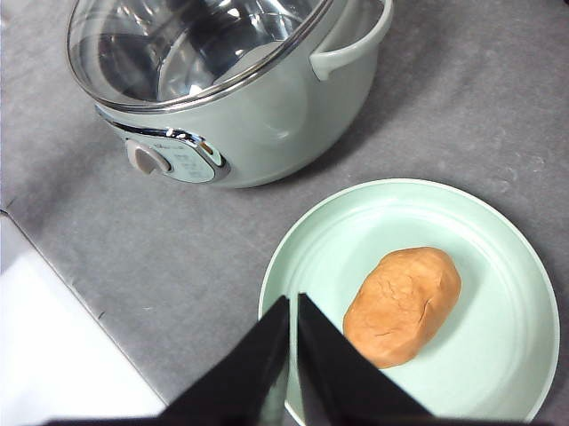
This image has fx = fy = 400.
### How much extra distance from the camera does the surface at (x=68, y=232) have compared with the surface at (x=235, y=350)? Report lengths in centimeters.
34.9 centimeters farther.

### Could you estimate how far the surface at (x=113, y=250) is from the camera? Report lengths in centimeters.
Roughly 41.0 centimeters.

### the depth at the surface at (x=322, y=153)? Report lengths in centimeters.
Approximately 35.2 centimeters.

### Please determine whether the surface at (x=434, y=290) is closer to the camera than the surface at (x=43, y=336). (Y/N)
Y

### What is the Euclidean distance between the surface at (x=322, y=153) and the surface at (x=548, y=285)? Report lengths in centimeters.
Roughly 19.3 centimeters in a straight line.

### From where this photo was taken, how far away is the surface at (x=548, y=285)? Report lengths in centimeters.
About 25.4 centimeters.

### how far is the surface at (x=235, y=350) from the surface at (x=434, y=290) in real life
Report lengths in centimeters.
I'd say 18.9 centimeters.

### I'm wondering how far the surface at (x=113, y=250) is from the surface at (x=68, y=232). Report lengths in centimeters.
roughly 6.9 centimeters

